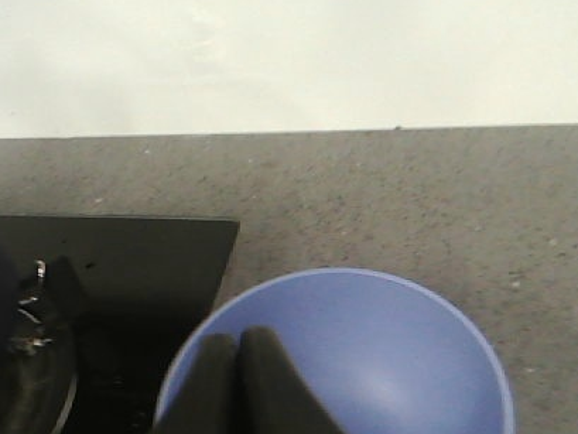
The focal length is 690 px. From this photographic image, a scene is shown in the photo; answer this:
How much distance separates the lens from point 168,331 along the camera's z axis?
433 millimetres

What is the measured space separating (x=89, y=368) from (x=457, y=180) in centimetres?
27.5

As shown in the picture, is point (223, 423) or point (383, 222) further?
point (383, 222)

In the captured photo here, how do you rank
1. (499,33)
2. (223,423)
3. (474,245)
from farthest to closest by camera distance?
(499,33) > (474,245) > (223,423)

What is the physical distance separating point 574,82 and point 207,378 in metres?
0.47

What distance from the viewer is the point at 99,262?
1.596 ft

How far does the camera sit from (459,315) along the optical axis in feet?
1.06

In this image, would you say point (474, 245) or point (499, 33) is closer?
point (474, 245)

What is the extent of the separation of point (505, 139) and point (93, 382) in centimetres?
32.8

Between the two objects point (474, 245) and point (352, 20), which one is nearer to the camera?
point (474, 245)

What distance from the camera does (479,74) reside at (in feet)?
1.65

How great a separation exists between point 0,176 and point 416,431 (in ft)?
1.38

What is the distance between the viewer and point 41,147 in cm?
60.8

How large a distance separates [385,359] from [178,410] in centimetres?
28.1

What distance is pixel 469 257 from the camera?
1.446 feet

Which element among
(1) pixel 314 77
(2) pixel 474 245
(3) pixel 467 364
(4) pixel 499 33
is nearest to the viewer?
(3) pixel 467 364

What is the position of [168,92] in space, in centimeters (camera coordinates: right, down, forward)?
(-9.8, -10.2, 55.7)

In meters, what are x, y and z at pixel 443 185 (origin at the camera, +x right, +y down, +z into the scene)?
(0.107, -0.022, 0.489)

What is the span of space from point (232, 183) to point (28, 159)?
0.20m

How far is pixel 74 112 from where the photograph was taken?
58.9 centimetres

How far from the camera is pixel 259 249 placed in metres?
0.48

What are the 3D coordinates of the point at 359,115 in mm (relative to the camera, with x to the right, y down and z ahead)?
(55, -80, 545)

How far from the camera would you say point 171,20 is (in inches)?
19.96
